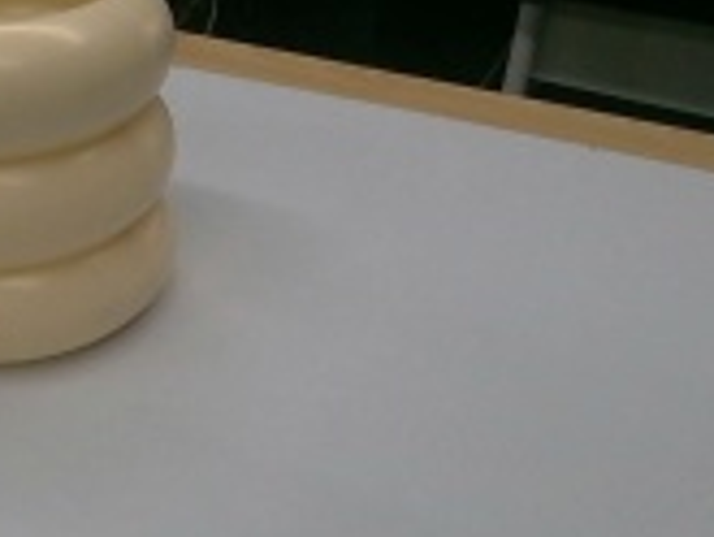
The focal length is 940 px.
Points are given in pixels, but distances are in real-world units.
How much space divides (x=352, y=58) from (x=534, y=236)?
1.542m

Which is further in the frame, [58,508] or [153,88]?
[153,88]

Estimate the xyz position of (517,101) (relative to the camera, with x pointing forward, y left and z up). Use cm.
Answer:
(51.9, -8.2, 8.9)

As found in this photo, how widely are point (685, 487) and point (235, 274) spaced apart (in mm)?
146

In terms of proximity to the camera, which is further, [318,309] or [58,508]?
[318,309]

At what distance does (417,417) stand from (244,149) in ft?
0.565

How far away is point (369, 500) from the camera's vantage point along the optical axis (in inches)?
9.21

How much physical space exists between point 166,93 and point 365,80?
131 mm

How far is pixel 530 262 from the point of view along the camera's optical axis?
1.107ft

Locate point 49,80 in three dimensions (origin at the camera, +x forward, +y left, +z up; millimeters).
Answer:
(215, 73, 45)

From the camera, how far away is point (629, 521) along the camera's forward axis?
0.238 meters

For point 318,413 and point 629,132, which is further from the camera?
point 629,132

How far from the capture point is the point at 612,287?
1.076 feet

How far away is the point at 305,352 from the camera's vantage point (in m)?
0.281

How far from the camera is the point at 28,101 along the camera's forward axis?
0.213 metres

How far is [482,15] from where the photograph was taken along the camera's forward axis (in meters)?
1.777

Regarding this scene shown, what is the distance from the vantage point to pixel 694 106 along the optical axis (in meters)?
1.660

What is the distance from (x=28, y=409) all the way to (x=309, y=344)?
0.278 ft

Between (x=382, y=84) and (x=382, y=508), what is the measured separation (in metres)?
0.332

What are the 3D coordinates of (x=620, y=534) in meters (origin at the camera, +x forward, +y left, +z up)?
(0.234, -0.061, -0.063)

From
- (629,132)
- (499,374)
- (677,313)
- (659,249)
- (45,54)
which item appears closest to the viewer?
(45,54)

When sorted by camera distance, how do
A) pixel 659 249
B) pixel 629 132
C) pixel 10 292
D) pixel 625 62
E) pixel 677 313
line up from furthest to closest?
1. pixel 625 62
2. pixel 629 132
3. pixel 659 249
4. pixel 677 313
5. pixel 10 292

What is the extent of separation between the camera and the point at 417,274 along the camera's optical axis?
1.059 feet
